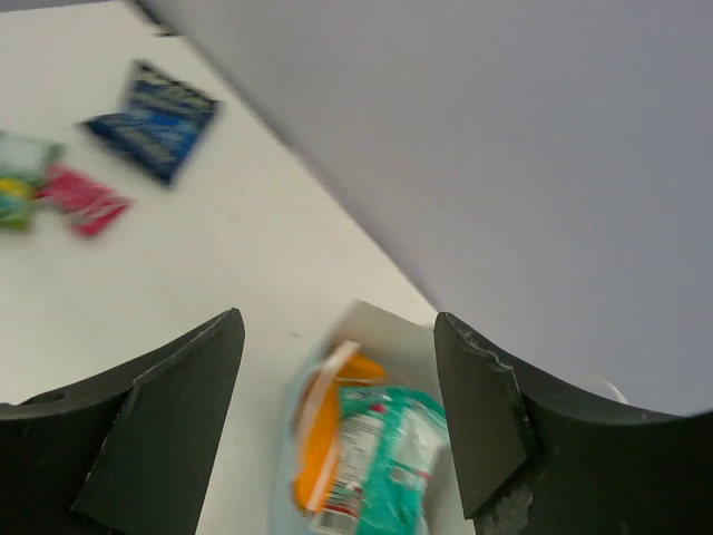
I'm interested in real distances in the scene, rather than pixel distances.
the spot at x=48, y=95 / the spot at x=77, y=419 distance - 79 centimeters
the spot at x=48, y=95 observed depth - 65 centimeters
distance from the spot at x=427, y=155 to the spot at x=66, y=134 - 52 centimeters
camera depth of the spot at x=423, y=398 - 42 centimeters
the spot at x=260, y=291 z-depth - 62 centimeters
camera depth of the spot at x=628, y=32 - 40 centimeters
